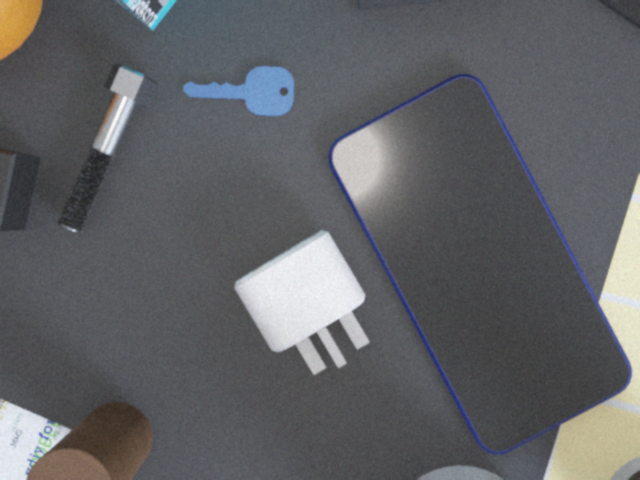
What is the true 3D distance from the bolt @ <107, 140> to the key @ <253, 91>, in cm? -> 6.7 centimeters.
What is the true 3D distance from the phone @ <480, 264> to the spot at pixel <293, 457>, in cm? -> 12.0 centimeters.
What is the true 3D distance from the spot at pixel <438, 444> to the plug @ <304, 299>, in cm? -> 9.6 centimeters.
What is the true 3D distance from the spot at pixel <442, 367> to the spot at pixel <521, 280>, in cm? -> 5.1 centimeters.
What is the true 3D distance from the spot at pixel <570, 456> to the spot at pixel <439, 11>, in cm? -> 20.6 centimeters.
